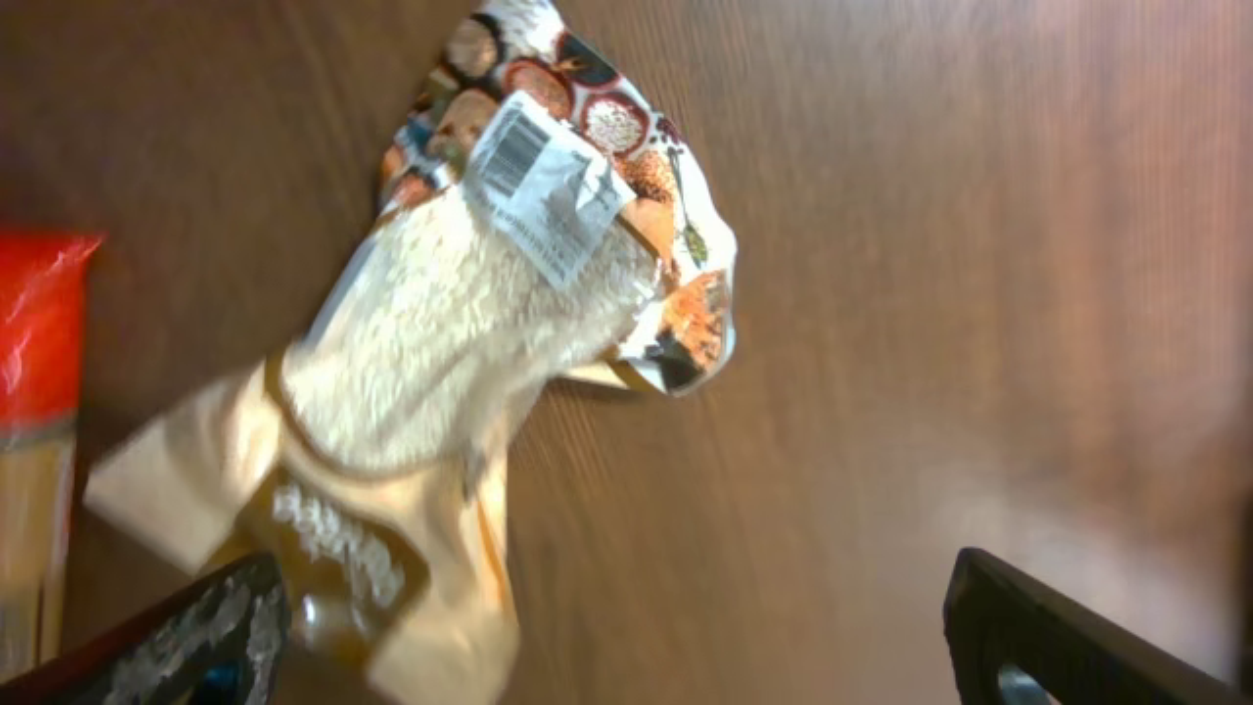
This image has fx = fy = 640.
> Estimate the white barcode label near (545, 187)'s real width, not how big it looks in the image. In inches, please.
1.9in
